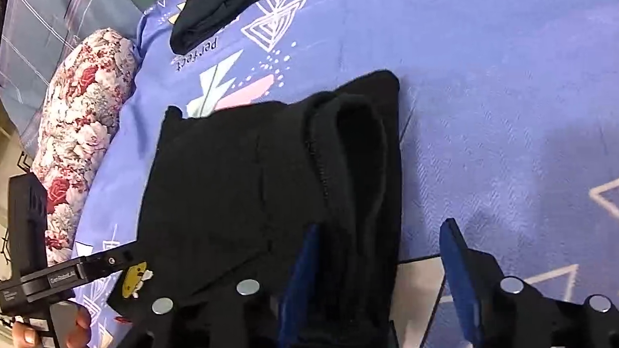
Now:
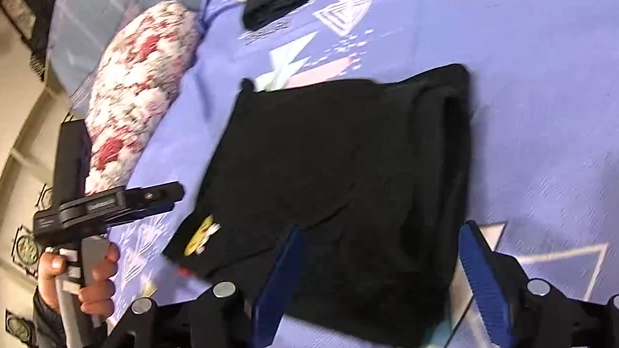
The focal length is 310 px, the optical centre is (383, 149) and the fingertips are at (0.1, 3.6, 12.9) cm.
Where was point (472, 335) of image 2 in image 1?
out of view
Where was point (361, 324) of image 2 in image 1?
out of view
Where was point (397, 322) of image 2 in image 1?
out of view
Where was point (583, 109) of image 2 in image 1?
[534, 107]
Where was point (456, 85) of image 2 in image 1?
[368, 93]
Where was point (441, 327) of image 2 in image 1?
out of view
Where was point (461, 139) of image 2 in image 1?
[375, 156]
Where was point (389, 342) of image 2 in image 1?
out of view
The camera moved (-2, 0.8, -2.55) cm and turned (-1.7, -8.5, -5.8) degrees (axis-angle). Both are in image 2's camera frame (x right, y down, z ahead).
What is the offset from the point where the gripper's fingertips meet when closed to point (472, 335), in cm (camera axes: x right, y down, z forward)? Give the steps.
Same point in image 1: out of view, so can't triangulate
Depth ≈ 13.3 cm
Right of the camera ≈ 4.6 cm
Down from the camera ≈ 9.5 cm
From the fingertips = (right, down, depth) - fingertips = (4.6, 9.5, 13.3) - (0.1, 3.6, 12.9) = (4.5, 5.9, 0.4) cm
Between the fingers? no
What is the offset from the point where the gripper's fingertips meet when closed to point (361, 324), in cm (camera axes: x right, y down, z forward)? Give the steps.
Same point in image 1: out of view, so can't triangulate
Depth ≈ 15.2 cm
Right of the camera ≈ -1.2 cm
Down from the camera ≈ 9.7 cm
From the fingertips = (right, down, depth) - fingertips = (-1.2, 9.7, 15.2) - (0.1, 3.6, 12.9) = (-1.3, 6.1, 2.3) cm
Between the fingers? no
